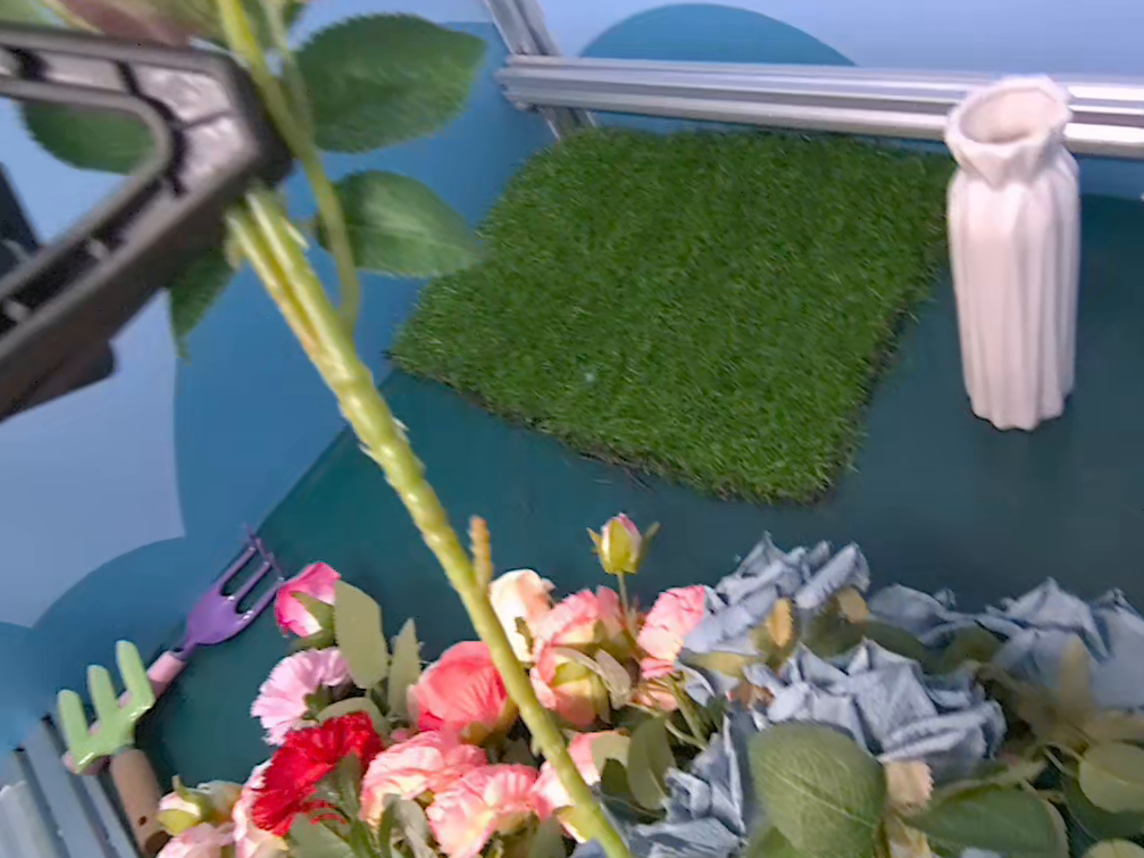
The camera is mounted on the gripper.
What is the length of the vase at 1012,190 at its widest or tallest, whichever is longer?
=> 172mm.
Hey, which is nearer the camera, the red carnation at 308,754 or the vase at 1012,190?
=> The vase.
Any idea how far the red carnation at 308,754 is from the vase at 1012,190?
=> 440mm.
